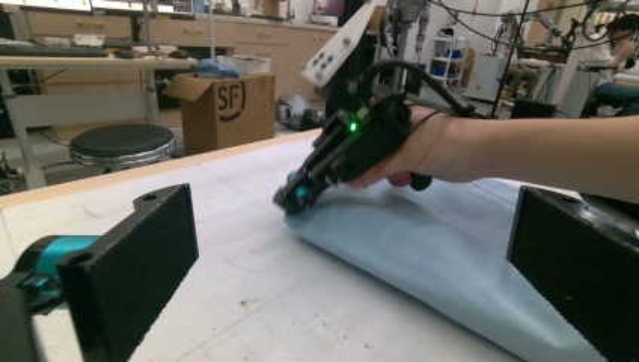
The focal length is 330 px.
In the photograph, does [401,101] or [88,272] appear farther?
[401,101]

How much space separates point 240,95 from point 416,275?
5.861ft

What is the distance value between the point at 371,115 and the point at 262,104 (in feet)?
6.17

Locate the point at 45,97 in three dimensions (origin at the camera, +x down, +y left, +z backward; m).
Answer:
(-0.398, 1.304, -1.543)

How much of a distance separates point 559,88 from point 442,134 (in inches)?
134.39

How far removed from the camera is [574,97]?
2984 millimetres

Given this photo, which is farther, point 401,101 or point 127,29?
point 127,29

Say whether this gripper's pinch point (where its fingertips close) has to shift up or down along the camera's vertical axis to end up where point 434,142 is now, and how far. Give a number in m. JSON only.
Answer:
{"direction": "up", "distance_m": 0.039}

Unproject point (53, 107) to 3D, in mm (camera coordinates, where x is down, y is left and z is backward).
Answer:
(-355, 1294, -1575)

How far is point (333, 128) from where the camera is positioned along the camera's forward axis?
293 millimetres

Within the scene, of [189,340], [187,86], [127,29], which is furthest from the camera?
[127,29]

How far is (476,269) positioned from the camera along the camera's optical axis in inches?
9.24

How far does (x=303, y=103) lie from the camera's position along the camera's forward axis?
2684 mm

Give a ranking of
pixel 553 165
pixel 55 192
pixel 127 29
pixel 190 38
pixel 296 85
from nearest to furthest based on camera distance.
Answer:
pixel 553 165 → pixel 55 192 → pixel 127 29 → pixel 190 38 → pixel 296 85

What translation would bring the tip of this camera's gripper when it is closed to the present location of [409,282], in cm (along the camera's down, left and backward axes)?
(6.7, -5.5, -12.4)

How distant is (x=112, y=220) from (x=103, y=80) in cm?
224.4

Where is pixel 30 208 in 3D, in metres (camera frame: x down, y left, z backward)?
(0.027, 0.281, -0.315)

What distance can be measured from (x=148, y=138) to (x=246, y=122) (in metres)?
0.87

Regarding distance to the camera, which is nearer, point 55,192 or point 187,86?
point 55,192

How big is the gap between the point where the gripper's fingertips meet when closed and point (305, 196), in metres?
0.17

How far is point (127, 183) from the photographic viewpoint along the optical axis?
37.8 cm

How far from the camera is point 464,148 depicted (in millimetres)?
262

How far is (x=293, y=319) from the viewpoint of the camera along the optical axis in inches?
8.62

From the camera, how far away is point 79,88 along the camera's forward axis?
6.689 ft

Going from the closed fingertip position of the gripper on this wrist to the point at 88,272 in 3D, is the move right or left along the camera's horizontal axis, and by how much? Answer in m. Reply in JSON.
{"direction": "left", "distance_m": 0.049}

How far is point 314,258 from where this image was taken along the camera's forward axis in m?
0.28

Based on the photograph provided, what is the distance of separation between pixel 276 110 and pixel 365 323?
2.55 meters
